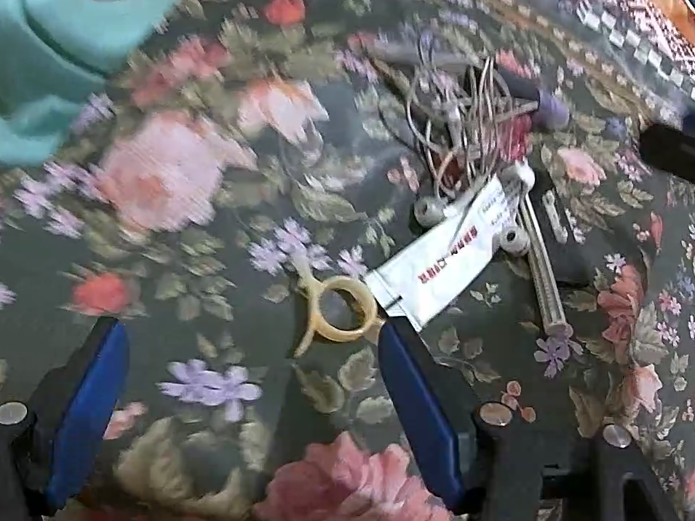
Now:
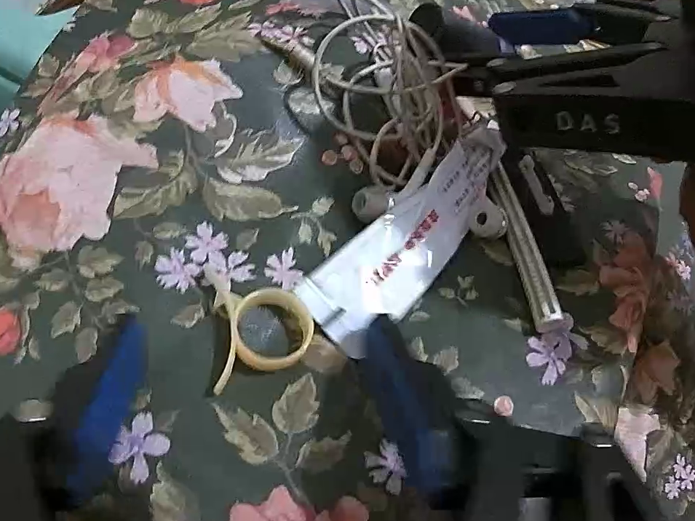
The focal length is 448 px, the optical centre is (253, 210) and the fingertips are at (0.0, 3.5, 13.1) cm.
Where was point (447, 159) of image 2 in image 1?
[487, 187]
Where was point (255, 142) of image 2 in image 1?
[336, 156]
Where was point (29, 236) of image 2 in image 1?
[139, 215]
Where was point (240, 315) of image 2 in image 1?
[320, 295]
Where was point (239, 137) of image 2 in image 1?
[324, 152]
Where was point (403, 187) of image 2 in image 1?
[454, 203]
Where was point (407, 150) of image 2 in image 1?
[463, 173]
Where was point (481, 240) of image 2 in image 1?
[507, 256]
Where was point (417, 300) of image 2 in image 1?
[454, 298]
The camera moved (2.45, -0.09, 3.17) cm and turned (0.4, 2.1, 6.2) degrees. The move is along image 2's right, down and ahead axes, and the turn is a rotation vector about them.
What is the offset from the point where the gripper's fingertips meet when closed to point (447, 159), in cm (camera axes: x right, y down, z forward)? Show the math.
Match in image 1: (487, 187)
Lens distortion: too large to triangulate
Estimated depth ≈ 14.8 cm
Right of the camera ≈ 6.9 cm
Down from the camera ≈ -1.8 cm
Offset = (right, down, depth) − fingertips = (6.9, -1.8, 14.8) − (0.0, 3.5, 13.1) = (6.9, -5.3, 1.7) cm
Between the fingers? no
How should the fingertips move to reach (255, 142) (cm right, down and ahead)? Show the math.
Match in image 1: (336, 156)
Lens distortion: small
With the camera's turn undone = (336, 156) rotated by (-0.4, -2.1, -6.2) degrees = (313, 152)
Parallax in x = 313 − 255 = 58 px
Pixels from centre = 313 − 253 = 60 px
Depth = (focal length × move right − pixels from centre × move ahead) ÷ parallax = (448 × 2.45 − 60 × 3.17) ÷ 58 = (1097.6 − 190.2) ÷ 58 = 907.4 ÷ 58 = 15.6 cm
Right of the camera = (x − centre x) × depth ÷ focal length = (255 − 253) × 15.6 ÷ 448 = 0.1 cm
Down from the camera = (y − centre y) × depth ÷ focal length = (142 − 210) × 15.6 ÷ 448 = -2.4 cm
Offset = (right, down, depth) − fingertips = (0.1, -2.4, 15.6) − (0.0, 3.5, 13.1) = (0.1, -5.9, 2.5) cm
Between the fingers? no
